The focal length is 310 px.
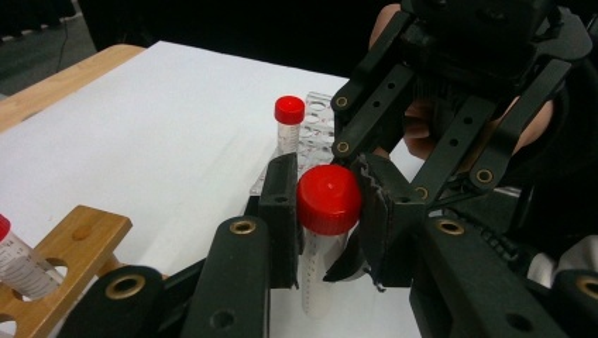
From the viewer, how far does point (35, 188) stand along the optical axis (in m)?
0.300

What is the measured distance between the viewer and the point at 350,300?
244 mm

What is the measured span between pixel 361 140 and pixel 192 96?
36.9 centimetres

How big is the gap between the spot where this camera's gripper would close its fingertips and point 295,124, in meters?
0.109

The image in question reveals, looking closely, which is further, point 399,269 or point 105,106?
point 105,106

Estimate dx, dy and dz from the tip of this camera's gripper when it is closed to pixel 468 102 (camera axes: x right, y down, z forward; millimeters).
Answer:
(59, -35, 10)

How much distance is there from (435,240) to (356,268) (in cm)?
3.9

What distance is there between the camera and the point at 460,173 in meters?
0.117

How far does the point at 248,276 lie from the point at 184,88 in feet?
1.488

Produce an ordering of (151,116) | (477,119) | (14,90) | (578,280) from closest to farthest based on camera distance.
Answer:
(578,280) < (477,119) < (151,116) < (14,90)

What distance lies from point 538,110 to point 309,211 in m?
0.095

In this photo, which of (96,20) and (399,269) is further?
(96,20)

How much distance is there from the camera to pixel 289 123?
21.2 cm

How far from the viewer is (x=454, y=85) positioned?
132 mm

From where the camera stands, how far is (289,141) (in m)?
0.227

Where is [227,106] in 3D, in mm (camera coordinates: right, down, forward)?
(-100, -89, 431)

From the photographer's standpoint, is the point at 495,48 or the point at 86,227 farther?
the point at 86,227

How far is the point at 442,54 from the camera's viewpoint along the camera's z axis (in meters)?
0.127

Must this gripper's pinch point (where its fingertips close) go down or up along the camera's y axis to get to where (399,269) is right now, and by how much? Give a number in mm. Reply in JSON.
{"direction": "down", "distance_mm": 18}

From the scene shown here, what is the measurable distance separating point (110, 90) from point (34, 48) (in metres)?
1.964

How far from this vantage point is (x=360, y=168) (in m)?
0.096

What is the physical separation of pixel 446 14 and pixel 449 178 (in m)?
0.067

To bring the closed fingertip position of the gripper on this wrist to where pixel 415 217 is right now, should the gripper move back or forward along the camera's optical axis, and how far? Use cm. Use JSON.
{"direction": "back", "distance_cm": 4.1}

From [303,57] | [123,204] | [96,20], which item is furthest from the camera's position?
[96,20]

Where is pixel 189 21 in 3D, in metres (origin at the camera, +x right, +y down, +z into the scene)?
(-0.409, -0.554, 1.139)

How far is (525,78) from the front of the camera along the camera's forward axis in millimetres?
117

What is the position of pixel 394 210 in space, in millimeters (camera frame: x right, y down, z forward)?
(22, 10, 72)
